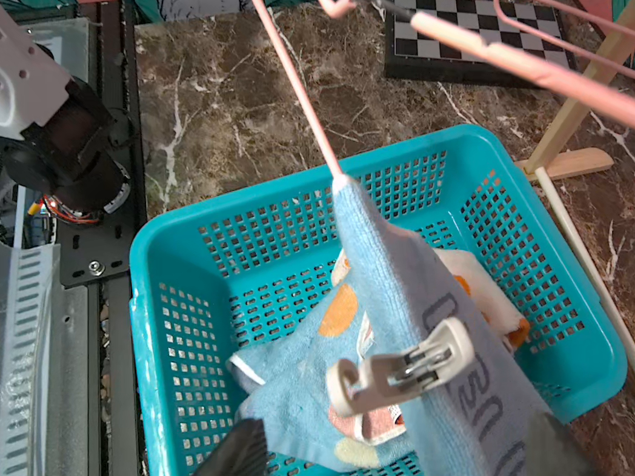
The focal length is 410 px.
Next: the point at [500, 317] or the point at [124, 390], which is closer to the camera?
The point at [500, 317].
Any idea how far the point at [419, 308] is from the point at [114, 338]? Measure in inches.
14.6 inches.
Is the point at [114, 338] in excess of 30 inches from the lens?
No.
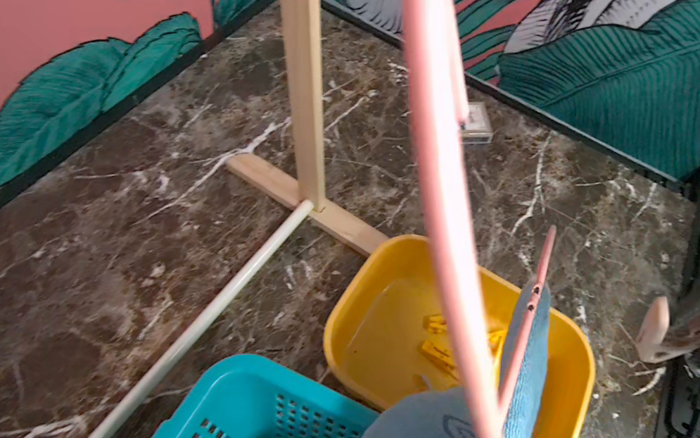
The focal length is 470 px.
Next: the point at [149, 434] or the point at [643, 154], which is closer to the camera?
The point at [149, 434].
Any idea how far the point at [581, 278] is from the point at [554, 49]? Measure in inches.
13.5 inches.
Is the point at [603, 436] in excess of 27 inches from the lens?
No.
